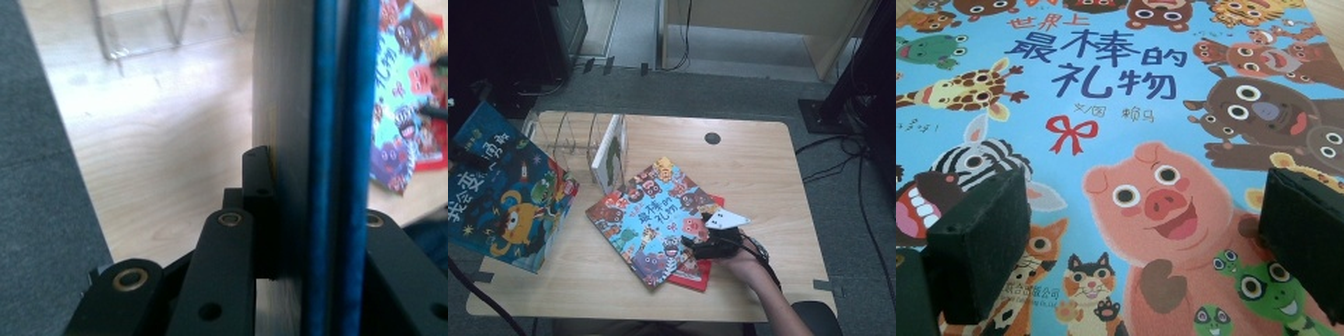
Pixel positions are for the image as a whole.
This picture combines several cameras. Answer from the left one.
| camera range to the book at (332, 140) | 5.0 centimeters |
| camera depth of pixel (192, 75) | 36.6 centimeters |
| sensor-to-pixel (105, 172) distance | 34.3 centimeters |
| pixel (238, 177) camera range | 38.1 centimeters |
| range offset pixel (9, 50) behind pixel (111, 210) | 54.6 centimeters |
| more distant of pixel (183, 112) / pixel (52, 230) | pixel (52, 230) |
